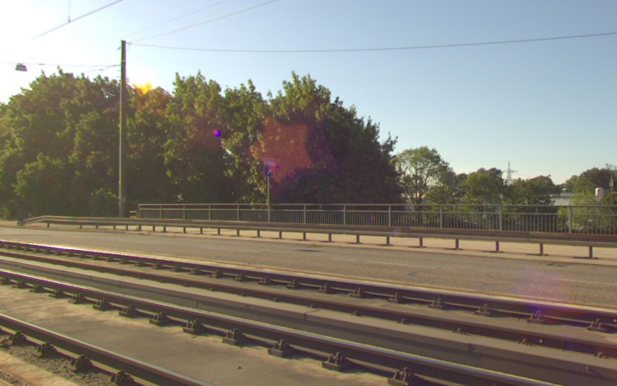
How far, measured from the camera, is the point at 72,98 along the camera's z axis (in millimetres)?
55465

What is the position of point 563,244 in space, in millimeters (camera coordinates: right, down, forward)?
(6842, 1332, 15073)

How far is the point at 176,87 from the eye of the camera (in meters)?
44.5

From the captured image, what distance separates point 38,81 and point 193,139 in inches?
996

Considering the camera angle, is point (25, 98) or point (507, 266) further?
point (25, 98)

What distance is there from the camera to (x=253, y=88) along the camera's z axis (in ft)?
119

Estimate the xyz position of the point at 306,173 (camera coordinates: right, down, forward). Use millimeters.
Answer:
(-70, -998, 30021)

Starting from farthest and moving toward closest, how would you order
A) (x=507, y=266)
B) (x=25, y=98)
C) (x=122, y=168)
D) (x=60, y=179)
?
1. (x=25, y=98)
2. (x=60, y=179)
3. (x=122, y=168)
4. (x=507, y=266)

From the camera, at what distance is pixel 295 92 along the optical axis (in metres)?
32.6

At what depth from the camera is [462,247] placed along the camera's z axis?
18465 millimetres

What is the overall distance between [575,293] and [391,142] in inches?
1839

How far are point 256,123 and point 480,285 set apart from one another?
2305cm

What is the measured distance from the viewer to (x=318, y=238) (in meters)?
23.7

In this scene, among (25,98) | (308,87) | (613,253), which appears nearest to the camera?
(613,253)

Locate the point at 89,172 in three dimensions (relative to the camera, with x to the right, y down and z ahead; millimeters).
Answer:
(-16167, -1480, 43493)

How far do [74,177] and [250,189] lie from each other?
63.3 ft

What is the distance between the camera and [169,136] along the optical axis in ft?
122

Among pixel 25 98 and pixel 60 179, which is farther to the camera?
pixel 25 98

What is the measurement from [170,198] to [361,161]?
1482 centimetres

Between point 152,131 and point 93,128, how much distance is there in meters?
6.83

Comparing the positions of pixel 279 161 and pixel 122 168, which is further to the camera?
pixel 122 168

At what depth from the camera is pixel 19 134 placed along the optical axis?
50747 millimetres

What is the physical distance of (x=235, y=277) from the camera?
1089 cm
